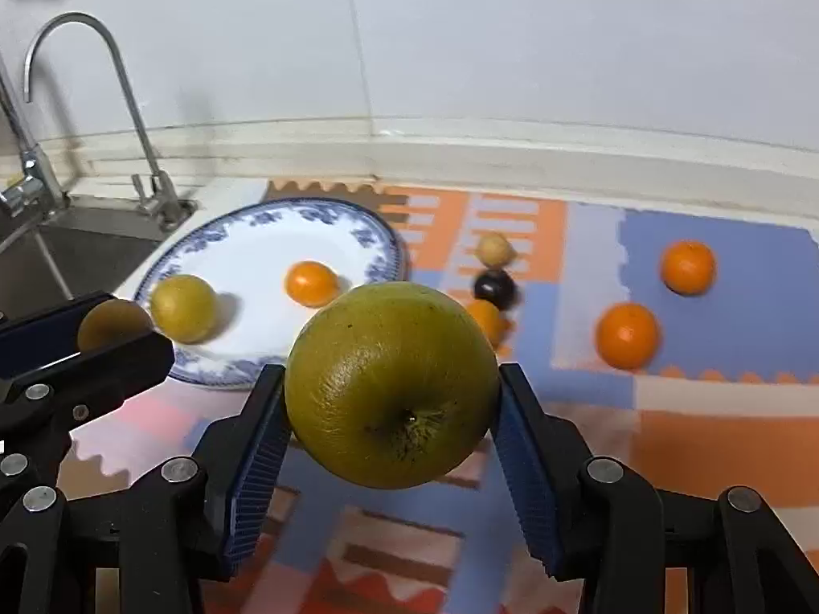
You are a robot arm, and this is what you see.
Which way, left or right, should the small yellow fruit at (184, 304) be dragged across the image to reach the dark round fruit at (493, 285)? Answer: right
Given the small yellow fruit at (184, 304), is the large green-yellow fruit at (390, 376) left or right of it in the image? Answer: right
Based on the photo, is the large green-yellow fruit at (390, 376) narrow enough to grip with fingers that open to 1.8cm? (yes/no) Answer: no
hey, quick one: if someone slid the small yellow fruit at (184, 304) over to the large green-yellow fruit at (390, 376), would it be getting closer to the camera or farther from it? Answer: closer
